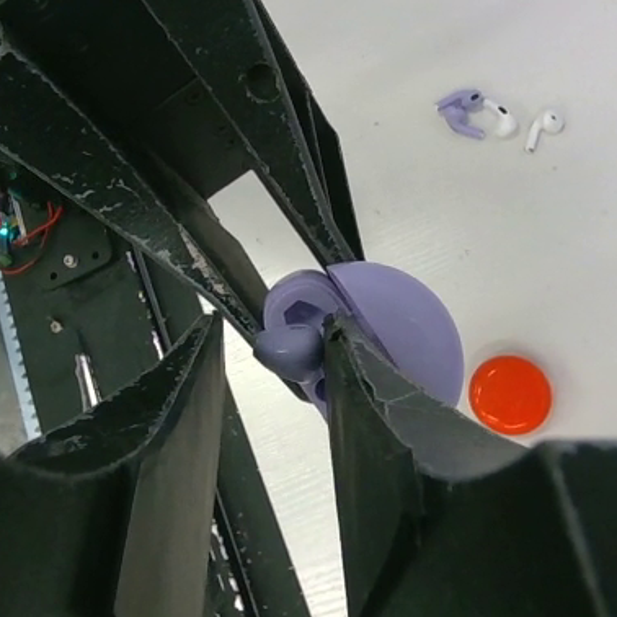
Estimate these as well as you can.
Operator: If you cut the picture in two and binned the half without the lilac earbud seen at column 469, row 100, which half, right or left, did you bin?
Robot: left
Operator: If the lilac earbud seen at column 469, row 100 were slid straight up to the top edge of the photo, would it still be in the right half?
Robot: yes
